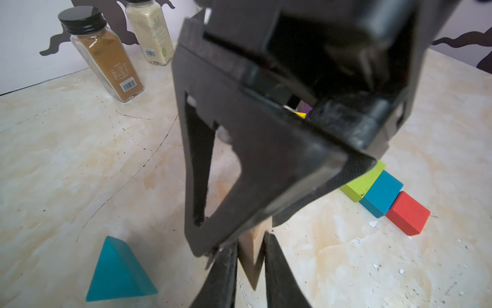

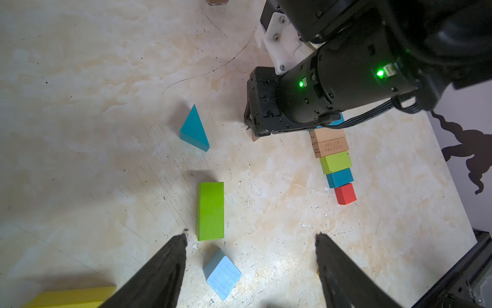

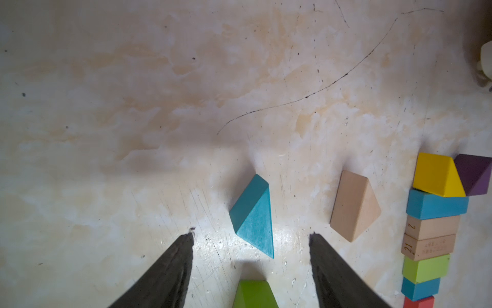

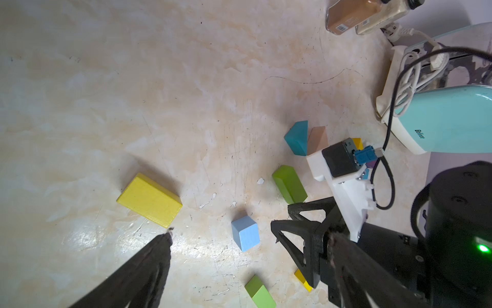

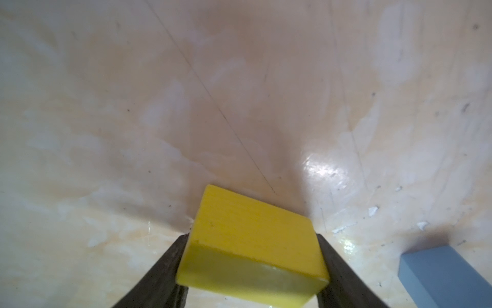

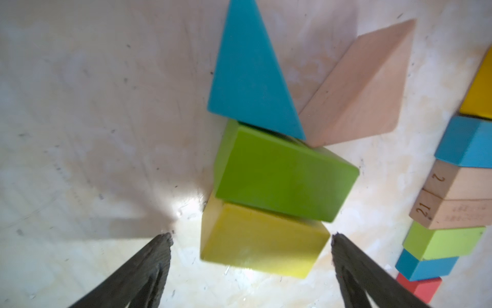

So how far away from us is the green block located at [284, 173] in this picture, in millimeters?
70 millimeters
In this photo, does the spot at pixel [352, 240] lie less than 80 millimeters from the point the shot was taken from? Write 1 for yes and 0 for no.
0
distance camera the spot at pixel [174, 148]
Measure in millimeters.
86 millimeters
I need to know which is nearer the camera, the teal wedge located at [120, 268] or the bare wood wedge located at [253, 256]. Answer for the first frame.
the bare wood wedge
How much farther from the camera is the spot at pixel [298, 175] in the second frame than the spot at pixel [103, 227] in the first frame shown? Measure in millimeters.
120 millimeters
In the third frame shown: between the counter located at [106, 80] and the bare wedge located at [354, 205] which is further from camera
the bare wedge
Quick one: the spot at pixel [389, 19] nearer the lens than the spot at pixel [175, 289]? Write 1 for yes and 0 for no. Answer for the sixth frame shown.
1
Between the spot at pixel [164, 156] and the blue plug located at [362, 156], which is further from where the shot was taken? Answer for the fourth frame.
the spot at pixel [164, 156]
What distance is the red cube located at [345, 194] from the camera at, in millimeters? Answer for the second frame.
303 millimeters
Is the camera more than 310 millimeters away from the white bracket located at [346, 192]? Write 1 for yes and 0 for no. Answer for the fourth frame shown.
0
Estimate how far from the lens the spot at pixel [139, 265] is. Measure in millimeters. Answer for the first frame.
153 millimeters
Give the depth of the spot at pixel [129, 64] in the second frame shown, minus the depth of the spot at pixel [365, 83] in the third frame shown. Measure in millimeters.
56 millimeters
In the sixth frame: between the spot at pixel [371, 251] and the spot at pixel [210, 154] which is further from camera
the spot at pixel [371, 251]
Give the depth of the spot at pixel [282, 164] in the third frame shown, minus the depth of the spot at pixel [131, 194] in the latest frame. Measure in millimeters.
68 millimeters
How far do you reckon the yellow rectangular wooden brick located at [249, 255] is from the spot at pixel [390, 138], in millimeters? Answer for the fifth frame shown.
75 millimeters
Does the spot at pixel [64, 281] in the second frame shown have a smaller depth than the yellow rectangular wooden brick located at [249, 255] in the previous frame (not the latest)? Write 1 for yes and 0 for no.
0
